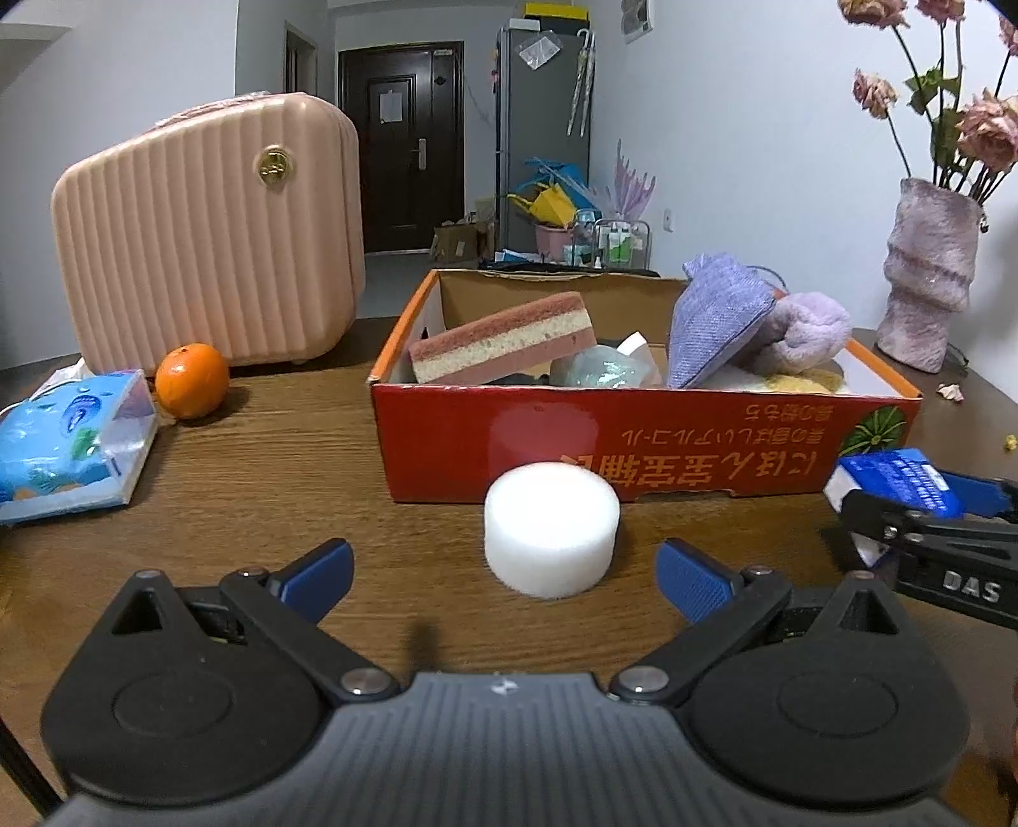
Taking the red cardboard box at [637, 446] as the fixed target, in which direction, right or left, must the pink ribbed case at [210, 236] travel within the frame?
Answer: right
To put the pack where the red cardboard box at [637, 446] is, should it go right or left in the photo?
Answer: left
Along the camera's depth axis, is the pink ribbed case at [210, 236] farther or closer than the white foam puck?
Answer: farther
